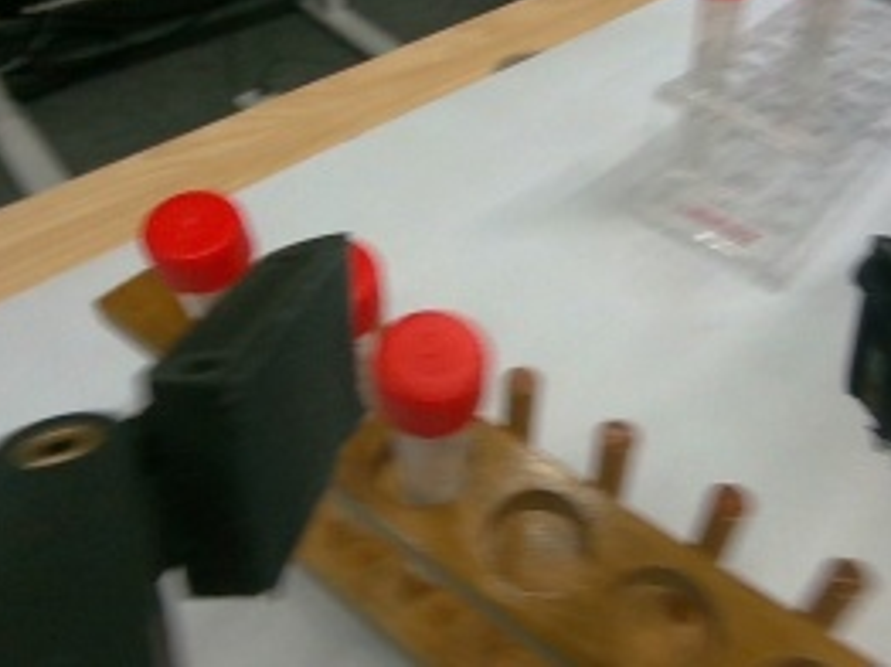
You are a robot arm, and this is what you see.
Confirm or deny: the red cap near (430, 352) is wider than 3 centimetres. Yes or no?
No
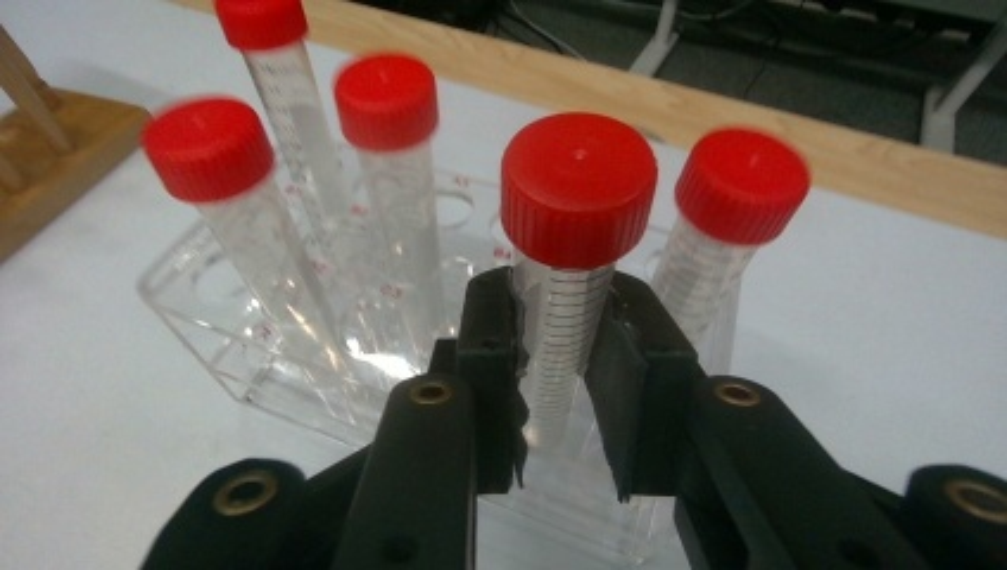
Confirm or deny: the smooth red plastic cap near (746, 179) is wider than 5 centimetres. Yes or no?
No
